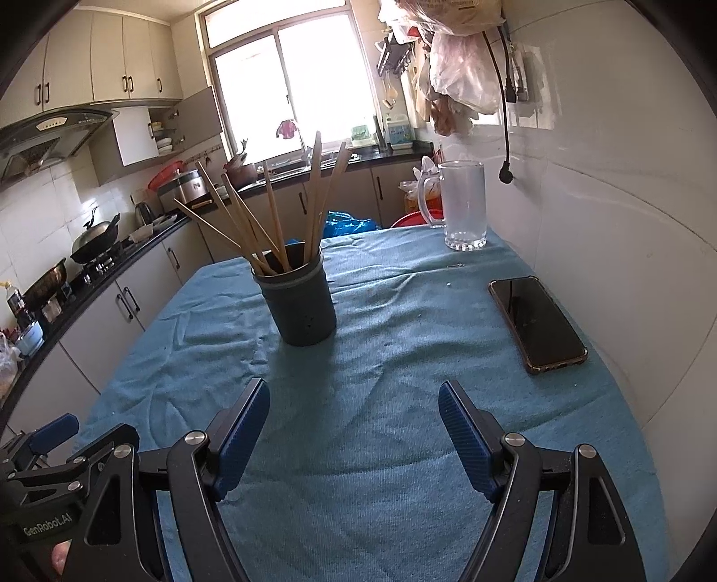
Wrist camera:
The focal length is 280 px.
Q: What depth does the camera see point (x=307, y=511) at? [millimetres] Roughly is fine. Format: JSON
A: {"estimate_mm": 166}
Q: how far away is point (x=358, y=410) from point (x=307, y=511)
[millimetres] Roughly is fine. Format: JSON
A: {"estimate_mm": 104}
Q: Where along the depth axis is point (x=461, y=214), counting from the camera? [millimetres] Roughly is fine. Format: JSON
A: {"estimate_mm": 420}
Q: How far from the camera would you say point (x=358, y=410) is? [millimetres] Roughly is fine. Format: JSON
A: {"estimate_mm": 240}
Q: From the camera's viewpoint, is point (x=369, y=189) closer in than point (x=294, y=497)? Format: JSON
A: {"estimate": false}
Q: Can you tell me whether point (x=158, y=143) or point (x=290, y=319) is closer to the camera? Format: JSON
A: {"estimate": "point (x=290, y=319)"}
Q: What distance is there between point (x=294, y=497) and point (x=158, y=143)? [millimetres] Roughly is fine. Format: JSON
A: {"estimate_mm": 2264}
